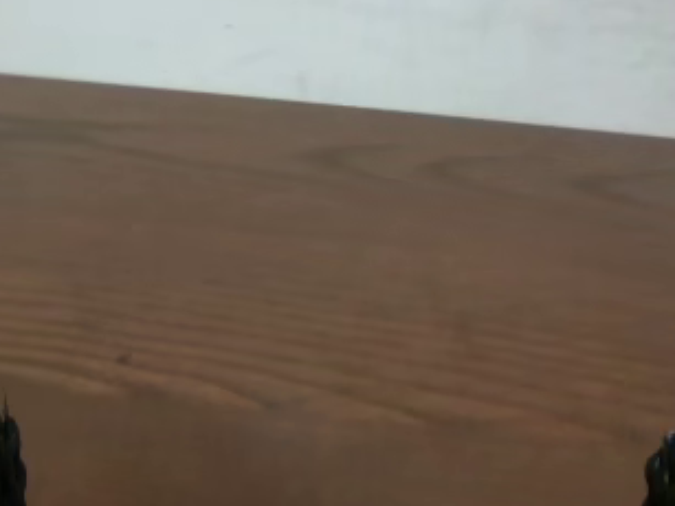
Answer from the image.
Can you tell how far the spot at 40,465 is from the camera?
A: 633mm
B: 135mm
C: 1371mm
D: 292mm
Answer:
D
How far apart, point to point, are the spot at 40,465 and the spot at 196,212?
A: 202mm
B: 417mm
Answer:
A
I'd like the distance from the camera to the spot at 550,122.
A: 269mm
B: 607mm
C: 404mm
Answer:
B
